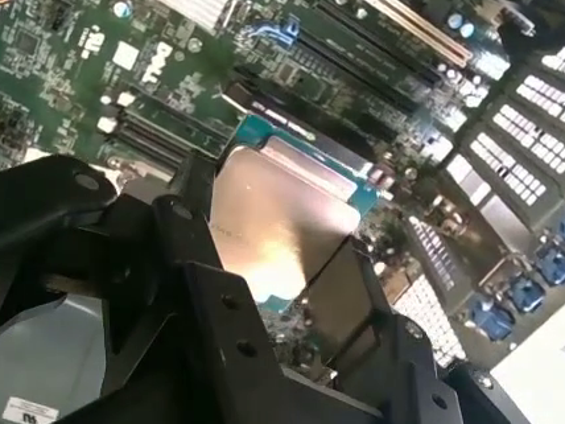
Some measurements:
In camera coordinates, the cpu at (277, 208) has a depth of 0.146 m.
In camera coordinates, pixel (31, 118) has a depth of 0.326 m.
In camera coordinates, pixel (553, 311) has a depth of 0.239 m.
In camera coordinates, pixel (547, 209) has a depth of 0.259 m.
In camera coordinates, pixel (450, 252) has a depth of 0.308 m.
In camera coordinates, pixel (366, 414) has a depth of 0.088 m.
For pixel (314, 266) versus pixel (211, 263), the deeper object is pixel (314, 266).
